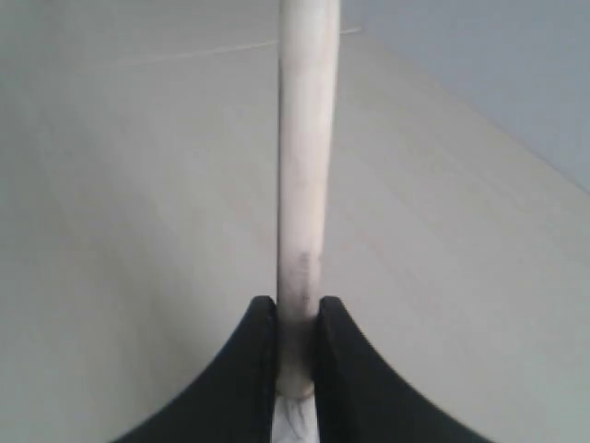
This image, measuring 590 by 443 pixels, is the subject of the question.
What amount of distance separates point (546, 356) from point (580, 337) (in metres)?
0.04

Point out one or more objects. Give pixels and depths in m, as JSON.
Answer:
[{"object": "brush", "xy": [304, 138], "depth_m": 0.083}]

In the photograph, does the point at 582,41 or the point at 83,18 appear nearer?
the point at 582,41

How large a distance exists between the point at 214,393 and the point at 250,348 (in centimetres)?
1.6

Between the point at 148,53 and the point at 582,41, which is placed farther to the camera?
the point at 148,53

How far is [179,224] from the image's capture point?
393mm

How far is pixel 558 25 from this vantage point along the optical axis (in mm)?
491

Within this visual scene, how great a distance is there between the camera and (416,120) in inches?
21.67

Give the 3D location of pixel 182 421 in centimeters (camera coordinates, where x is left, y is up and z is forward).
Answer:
(1.6, -3.1, 6.6)

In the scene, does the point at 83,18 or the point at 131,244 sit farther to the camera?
the point at 83,18

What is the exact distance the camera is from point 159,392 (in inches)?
11.60

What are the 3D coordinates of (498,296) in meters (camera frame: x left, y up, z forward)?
(-0.171, -0.077, 0.383)

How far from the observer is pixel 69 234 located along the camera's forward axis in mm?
374

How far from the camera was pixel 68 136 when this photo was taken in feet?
1.51

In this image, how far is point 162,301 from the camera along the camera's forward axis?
13.39 inches

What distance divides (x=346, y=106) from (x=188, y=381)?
36.8 centimetres

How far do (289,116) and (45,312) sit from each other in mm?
312

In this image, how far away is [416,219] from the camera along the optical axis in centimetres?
43.3
